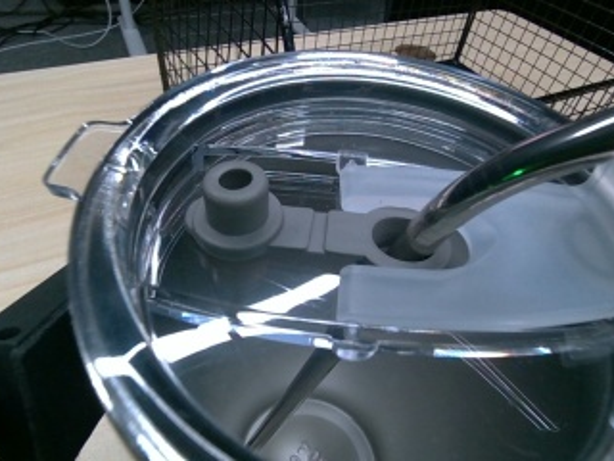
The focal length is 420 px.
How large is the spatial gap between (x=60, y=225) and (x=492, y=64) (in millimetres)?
480

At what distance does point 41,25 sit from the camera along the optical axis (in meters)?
1.812

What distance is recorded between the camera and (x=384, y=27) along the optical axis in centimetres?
53.2

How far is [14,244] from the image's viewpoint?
0.820 feet

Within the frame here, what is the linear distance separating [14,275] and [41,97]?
194mm

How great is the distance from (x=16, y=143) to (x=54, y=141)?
0.026 metres

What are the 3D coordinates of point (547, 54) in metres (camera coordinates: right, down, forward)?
(0.316, -0.230, 0.532)

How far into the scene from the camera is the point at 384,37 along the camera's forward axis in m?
0.511

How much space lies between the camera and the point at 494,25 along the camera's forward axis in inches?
22.92

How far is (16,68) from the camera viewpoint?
5.174ft

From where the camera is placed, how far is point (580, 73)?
0.497 metres

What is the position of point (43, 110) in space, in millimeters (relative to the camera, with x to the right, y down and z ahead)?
(-215, -98, 345)

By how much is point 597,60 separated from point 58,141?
62.5cm

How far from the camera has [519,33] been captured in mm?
574

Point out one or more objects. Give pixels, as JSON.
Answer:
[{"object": "clear lid", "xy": [317, 279]}, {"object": "metal straw", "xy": [588, 129]}, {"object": "black wire basket", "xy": [536, 39]}]
